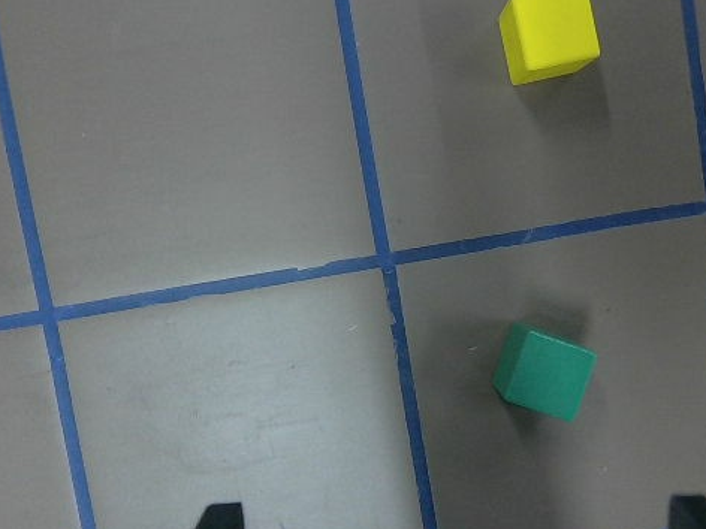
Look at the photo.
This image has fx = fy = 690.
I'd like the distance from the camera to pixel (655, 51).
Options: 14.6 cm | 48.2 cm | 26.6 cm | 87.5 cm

48.2 cm

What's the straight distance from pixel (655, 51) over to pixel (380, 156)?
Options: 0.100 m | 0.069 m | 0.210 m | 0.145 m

0.210 m

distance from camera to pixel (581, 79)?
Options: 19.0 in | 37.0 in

19.0 in

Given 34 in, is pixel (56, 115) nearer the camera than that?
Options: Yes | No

Yes

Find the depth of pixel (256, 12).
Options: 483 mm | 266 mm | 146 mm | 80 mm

483 mm

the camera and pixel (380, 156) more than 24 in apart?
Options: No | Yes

No

